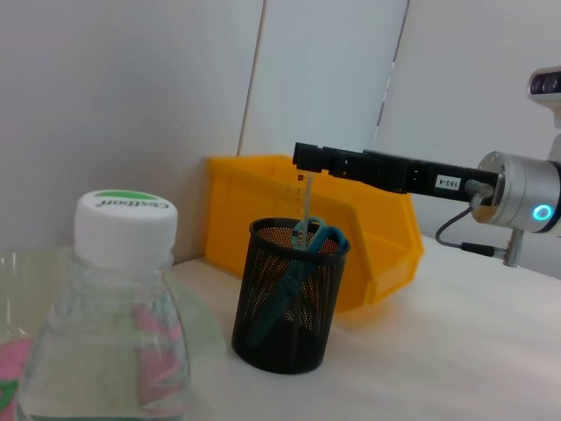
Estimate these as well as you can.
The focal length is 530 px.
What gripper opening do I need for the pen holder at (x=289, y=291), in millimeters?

Somewhere near 76 millimeters.

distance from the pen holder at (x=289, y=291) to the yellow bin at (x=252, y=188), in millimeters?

Best guess: 175 millimeters.

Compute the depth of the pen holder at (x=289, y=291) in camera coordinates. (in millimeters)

I'd estimate 403 millimeters.

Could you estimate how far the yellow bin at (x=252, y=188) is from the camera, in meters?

Close to 0.552 meters.

